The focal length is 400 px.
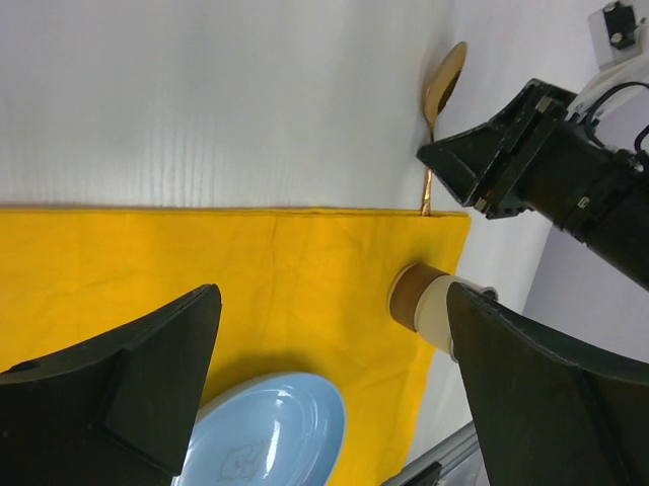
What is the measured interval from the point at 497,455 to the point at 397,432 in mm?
452

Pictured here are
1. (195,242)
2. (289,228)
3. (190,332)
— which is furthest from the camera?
(289,228)

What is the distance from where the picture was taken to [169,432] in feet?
0.35

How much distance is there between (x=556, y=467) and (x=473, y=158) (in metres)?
0.27

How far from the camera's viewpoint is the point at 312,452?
0.38 m

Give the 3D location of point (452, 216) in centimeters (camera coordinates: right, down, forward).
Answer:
(13.4, -3.0, 43.2)

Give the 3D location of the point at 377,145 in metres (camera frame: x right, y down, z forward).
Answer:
(0.039, -0.081, 0.325)

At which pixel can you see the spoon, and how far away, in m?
(444, 86), 0.339 m

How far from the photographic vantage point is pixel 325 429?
0.38 meters

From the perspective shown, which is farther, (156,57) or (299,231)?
(299,231)

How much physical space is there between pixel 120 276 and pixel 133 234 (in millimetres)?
25

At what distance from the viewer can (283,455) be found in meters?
0.36

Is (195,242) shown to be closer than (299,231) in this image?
Yes

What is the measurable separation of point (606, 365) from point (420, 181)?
318 mm

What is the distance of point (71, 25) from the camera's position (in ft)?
0.57

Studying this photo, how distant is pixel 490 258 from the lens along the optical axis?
53.5 cm

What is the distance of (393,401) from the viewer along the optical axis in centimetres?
47.9

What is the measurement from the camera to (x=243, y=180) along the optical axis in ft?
0.83
